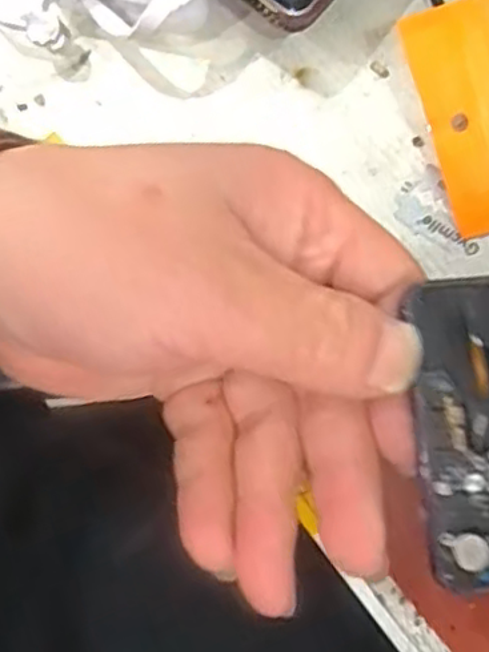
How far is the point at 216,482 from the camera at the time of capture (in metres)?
0.207

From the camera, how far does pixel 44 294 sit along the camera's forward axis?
0.179 meters

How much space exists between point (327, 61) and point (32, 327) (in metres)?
0.140

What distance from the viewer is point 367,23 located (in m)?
0.260

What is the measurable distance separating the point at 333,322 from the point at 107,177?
0.202ft

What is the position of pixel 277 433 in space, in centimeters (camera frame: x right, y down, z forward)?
(0.9, 2.8, 20.8)

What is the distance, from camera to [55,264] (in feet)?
0.584

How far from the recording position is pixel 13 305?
181mm

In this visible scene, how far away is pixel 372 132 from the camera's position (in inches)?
9.95

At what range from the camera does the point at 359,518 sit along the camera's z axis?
0.630 feet

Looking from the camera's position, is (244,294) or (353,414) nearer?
(244,294)

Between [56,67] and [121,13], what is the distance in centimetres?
3.2

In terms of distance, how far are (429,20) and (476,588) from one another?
15.8cm

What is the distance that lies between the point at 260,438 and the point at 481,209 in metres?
0.102

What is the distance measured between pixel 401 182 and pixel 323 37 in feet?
0.193

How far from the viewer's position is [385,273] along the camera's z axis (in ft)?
0.649

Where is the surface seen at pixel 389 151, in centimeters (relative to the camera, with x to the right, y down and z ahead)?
(4.8, -5.8, 25.1)

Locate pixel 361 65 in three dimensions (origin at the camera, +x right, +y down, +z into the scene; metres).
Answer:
(0.040, -0.089, 0.258)

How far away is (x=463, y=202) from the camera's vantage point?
242 millimetres
